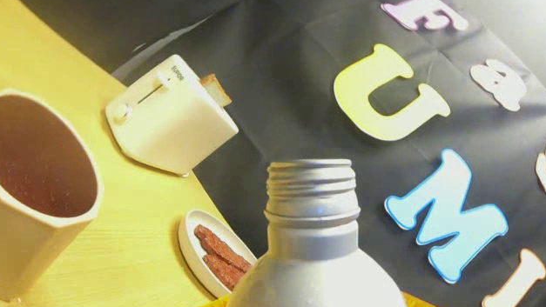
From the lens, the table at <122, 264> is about 23.6 centimeters away.
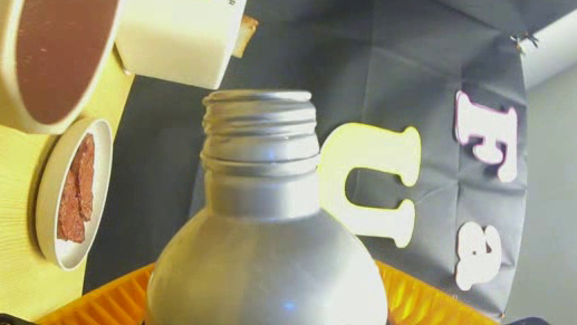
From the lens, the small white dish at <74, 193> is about 37.4 centimeters away.
